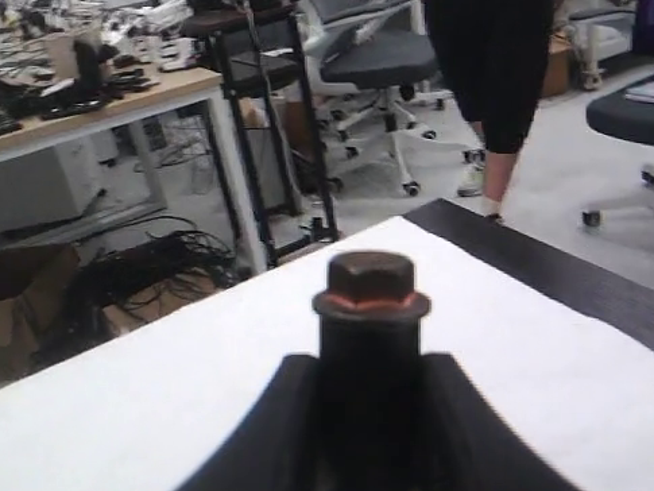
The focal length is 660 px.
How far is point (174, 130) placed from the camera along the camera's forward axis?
3.769m

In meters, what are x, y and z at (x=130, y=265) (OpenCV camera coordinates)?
(-0.628, 0.061, 2.173)

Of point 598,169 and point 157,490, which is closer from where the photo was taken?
point 157,490

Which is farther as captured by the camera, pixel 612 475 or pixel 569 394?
pixel 569 394

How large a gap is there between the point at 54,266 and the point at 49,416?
63.79 inches

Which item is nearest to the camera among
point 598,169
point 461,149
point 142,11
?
point 142,11

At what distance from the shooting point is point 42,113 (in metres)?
1.728

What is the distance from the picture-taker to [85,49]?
1.768 metres

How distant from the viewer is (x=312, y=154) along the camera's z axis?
2.539m

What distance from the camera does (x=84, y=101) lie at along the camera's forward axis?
1.760 m

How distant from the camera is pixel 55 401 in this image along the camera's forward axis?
668 mm

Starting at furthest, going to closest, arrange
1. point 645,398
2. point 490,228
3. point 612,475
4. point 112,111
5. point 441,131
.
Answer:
point 441,131, point 112,111, point 490,228, point 645,398, point 612,475

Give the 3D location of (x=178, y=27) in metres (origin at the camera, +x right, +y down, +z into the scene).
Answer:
(-0.439, -0.648, 1.981)

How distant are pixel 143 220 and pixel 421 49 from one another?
142.2cm

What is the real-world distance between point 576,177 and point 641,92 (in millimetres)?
586

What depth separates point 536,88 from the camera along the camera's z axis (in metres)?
1.882

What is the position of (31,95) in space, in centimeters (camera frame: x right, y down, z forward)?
(-74.8, -38.3, 173.0)

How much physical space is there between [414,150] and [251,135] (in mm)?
833

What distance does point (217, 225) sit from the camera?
9.131 feet

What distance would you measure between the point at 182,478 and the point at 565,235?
6.061ft

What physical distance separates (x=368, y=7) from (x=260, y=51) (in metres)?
0.707

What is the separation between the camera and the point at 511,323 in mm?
617

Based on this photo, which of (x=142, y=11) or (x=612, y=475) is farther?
(x=142, y=11)
